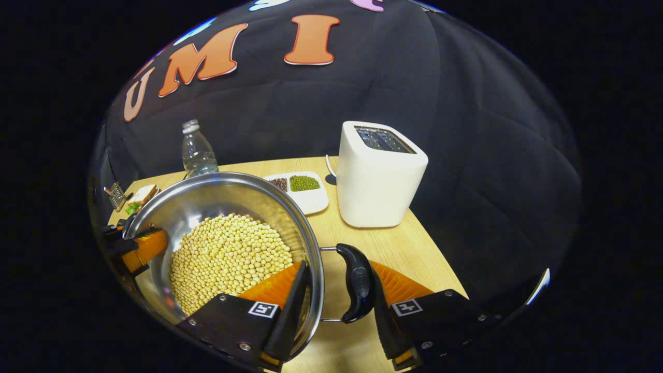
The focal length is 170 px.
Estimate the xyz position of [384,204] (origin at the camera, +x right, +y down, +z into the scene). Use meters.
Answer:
(0.075, 0.003, 0.214)

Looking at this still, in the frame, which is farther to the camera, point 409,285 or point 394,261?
point 394,261

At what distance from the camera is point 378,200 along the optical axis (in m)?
0.210

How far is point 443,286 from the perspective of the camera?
161 mm

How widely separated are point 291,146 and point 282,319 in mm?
526

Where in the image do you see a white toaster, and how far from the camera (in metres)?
(380, 174), 0.185 metres

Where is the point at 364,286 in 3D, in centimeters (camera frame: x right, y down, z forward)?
(2.5, 6.5, 10.3)

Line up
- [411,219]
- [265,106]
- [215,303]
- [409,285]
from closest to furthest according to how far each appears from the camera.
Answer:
[215,303]
[409,285]
[411,219]
[265,106]

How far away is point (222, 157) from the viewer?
1.570 feet

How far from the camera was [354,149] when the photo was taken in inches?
7.13

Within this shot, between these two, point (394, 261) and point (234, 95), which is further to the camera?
point (234, 95)

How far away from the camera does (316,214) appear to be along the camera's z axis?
0.263m

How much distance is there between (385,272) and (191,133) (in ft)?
0.928

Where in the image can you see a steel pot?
(206, 200)

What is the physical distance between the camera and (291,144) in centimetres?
50.2

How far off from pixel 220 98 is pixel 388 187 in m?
0.534

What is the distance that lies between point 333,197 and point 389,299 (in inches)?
9.20

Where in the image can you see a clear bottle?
[197, 152]

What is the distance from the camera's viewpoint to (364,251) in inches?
8.36

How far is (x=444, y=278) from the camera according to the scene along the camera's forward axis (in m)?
0.170
